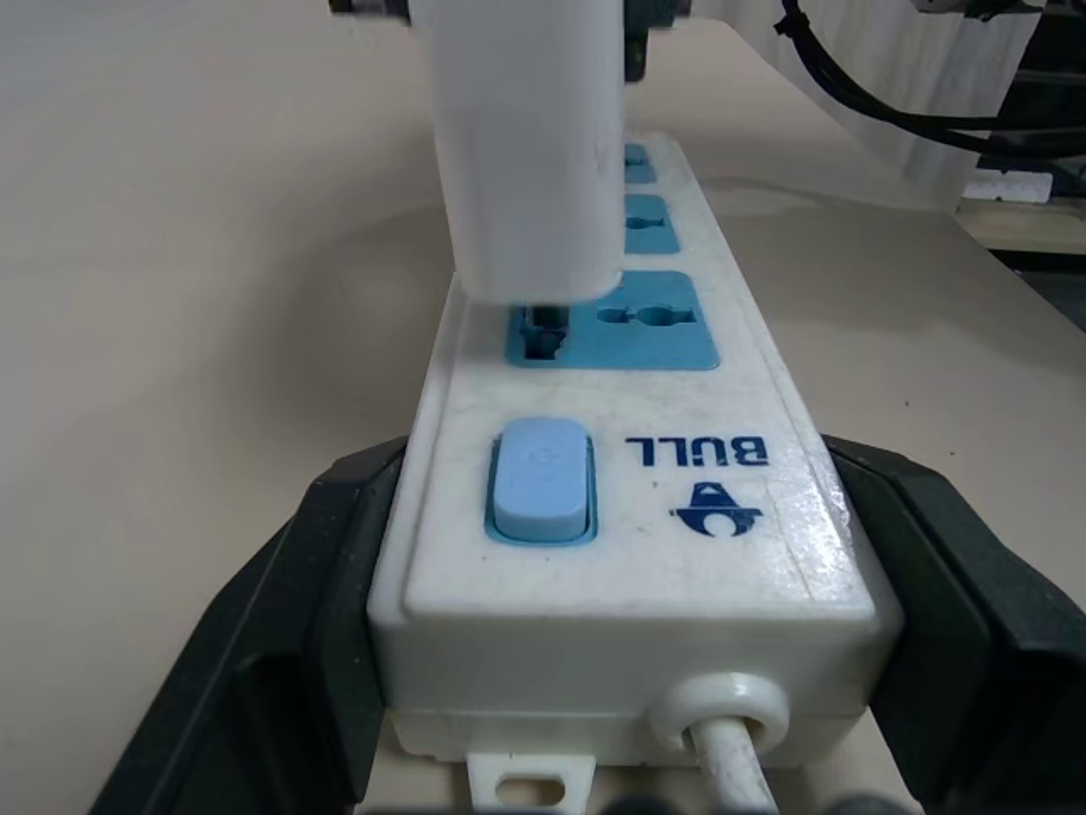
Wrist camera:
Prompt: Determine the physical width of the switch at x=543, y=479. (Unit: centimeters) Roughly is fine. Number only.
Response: 1

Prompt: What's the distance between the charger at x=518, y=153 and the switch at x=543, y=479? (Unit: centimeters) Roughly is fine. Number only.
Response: 4

